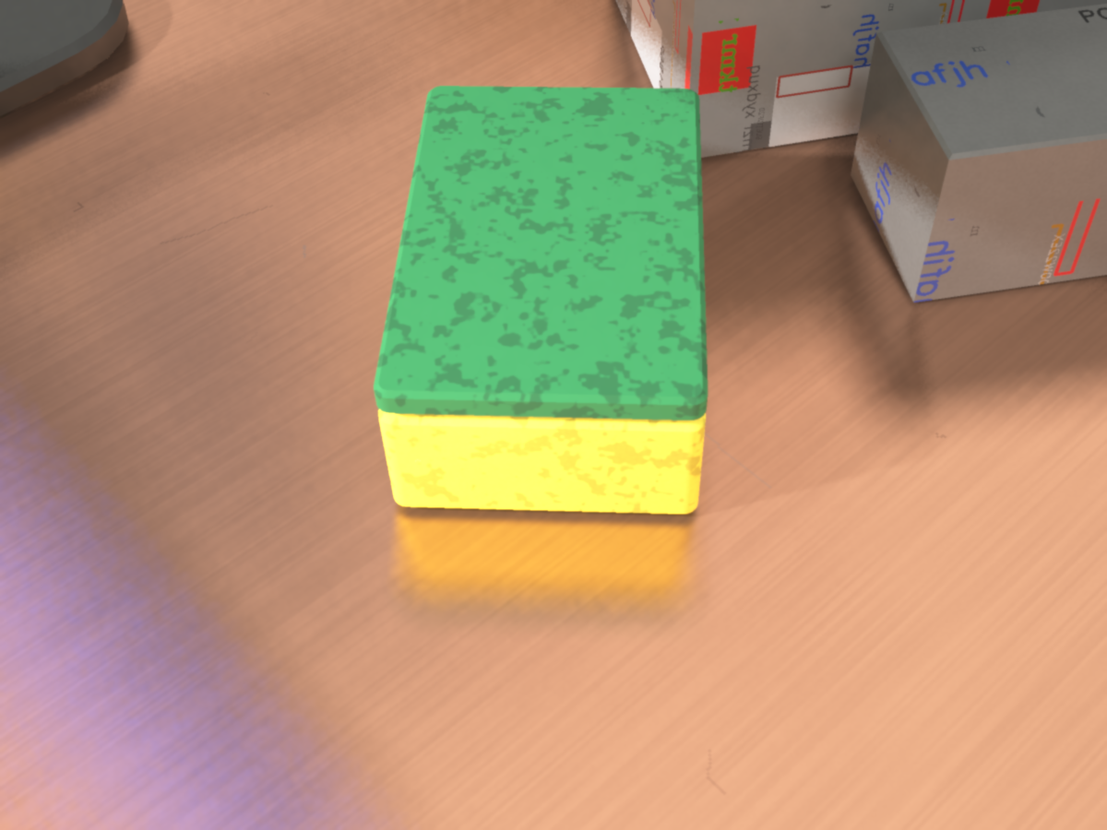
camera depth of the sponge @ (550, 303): 244 mm
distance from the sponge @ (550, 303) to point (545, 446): 26 mm
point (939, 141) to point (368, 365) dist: 122 mm
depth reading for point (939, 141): 262 mm
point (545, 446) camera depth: 239 mm
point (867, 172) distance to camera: 304 mm
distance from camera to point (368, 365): 281 mm
